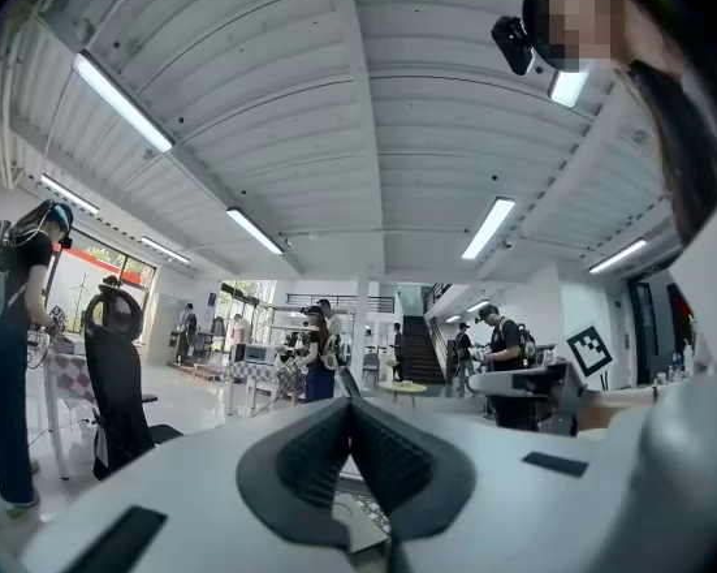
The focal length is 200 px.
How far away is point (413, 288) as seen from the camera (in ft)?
15.184

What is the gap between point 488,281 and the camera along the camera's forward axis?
3898 millimetres

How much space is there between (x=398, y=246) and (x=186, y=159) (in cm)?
320.3

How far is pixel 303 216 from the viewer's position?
272.0 cm

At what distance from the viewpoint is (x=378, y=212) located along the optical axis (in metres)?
2.341

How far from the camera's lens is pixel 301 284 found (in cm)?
457.1

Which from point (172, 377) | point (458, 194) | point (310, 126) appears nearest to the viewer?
point (310, 126)

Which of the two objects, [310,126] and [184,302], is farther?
[184,302]

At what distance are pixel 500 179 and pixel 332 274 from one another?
3.425 m

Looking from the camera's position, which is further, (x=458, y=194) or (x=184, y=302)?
(x=184, y=302)

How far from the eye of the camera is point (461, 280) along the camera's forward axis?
3.989 meters

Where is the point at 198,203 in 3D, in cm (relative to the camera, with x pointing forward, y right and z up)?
(227.9, -232.0, 126.7)

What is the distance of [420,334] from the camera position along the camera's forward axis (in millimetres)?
4459

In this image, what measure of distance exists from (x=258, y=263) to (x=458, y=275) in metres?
4.497

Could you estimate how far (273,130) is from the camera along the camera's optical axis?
4.851 feet

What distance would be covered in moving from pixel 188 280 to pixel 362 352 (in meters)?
4.694

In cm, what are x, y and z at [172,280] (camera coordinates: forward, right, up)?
(369.9, -457.5, 23.3)

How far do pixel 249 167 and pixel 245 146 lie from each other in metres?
0.282

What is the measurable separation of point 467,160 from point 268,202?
7.884 feet

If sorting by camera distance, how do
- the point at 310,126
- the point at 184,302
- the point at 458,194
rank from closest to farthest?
1. the point at 310,126
2. the point at 458,194
3. the point at 184,302

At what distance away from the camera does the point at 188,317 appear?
3.835m

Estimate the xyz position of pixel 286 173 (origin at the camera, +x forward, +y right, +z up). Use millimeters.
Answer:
(1984, -787, 1283)

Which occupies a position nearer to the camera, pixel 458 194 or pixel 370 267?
pixel 458 194
